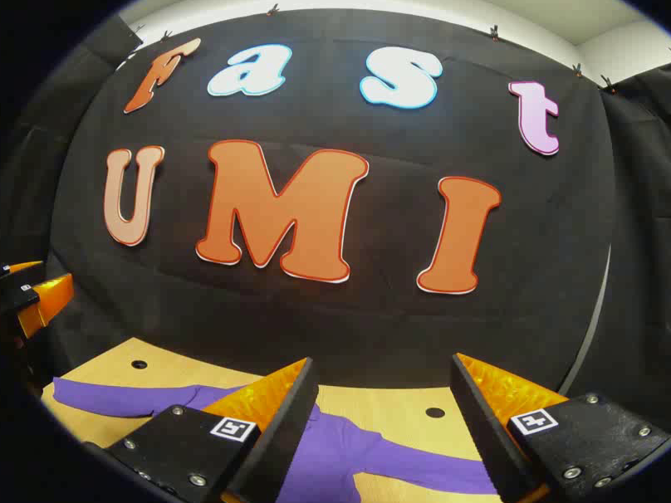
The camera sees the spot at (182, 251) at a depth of 56.8 cm.
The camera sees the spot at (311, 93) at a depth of 49.4 cm.
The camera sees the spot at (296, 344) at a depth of 64.6 cm.
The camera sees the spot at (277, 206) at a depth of 53.2 cm.
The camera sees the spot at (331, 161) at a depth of 51.5 cm.
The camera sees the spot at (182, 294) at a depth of 60.3 cm.
